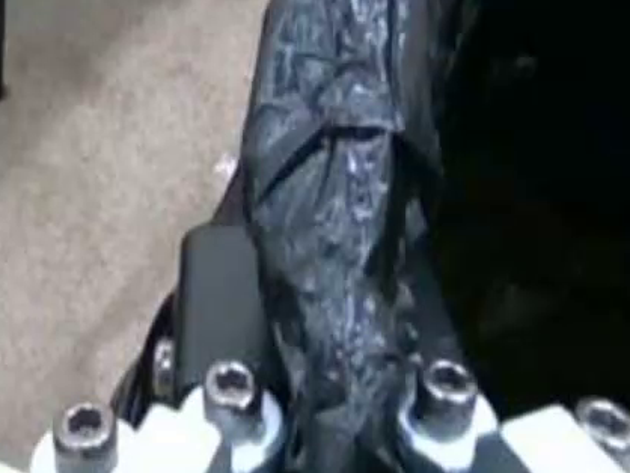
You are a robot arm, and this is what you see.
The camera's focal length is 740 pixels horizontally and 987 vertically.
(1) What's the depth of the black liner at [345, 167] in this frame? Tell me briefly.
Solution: It's 11.1 centimeters away.
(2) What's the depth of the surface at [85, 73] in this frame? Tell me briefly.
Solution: It's 69.9 centimeters away.
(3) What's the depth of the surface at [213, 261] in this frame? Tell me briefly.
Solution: It's 11.7 centimeters away.
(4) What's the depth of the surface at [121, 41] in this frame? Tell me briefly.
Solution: It's 74.5 centimeters away.
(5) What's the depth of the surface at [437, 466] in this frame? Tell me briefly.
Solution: It's 9.4 centimeters away.
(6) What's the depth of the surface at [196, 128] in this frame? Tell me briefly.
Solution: It's 71.0 centimeters away.
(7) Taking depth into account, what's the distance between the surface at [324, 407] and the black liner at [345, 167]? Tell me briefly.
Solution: Just about 2.9 centimeters.
